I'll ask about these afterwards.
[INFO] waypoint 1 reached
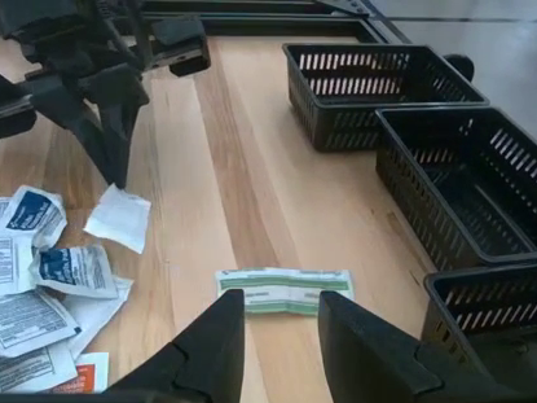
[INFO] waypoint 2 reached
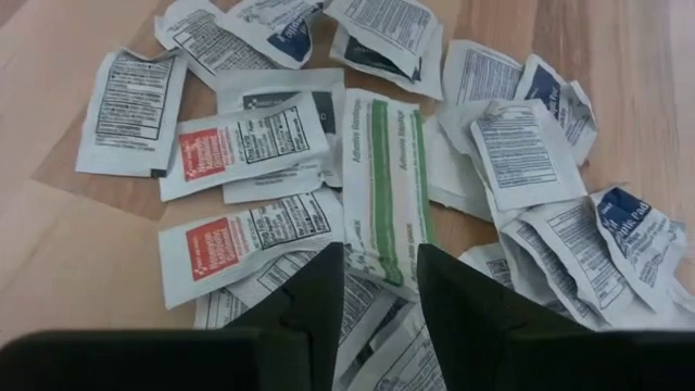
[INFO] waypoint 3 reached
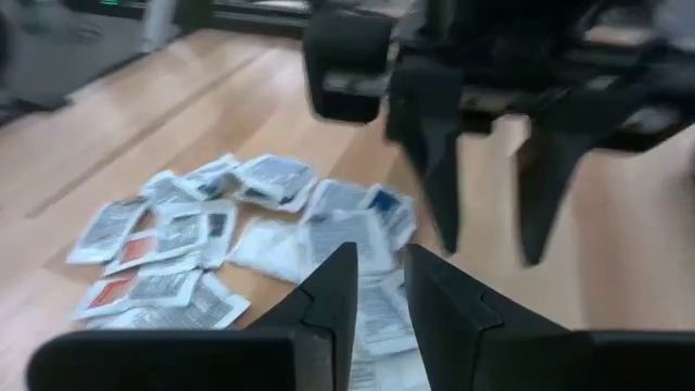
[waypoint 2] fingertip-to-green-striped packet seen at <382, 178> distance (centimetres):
4
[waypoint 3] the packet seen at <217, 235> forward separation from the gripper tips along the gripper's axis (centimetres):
11
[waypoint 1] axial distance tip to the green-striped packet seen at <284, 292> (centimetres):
14
